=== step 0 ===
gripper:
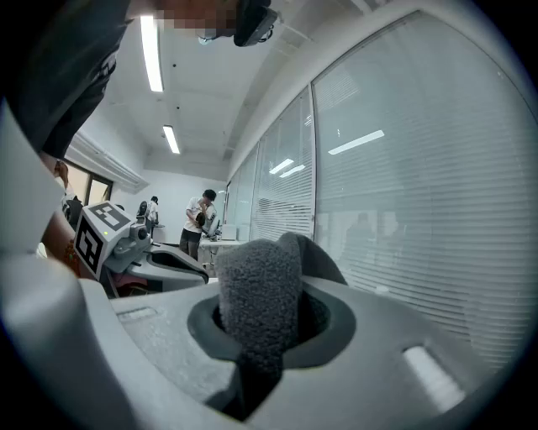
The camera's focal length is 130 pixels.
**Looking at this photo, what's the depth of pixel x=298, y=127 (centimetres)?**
105 centimetres.

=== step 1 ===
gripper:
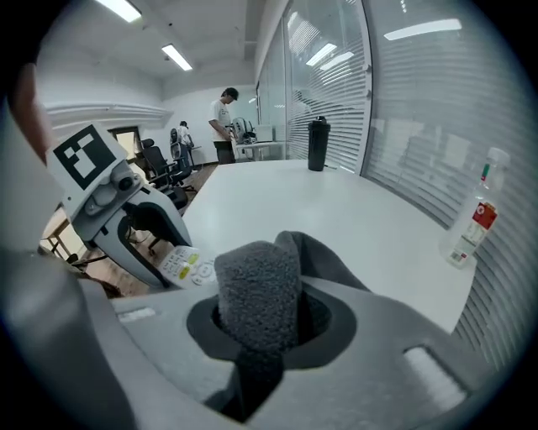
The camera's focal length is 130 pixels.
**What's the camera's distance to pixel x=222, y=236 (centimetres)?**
21 centimetres.

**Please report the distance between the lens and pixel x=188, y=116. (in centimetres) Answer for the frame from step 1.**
281 centimetres.

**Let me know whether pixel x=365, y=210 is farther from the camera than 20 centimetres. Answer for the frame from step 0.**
Yes.

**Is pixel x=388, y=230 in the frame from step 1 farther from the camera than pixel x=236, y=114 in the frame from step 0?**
No.

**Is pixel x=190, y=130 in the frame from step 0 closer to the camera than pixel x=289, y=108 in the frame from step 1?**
No.

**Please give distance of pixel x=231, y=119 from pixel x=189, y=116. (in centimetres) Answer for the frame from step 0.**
100 centimetres.

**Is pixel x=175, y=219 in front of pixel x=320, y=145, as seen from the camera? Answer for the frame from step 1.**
Yes.

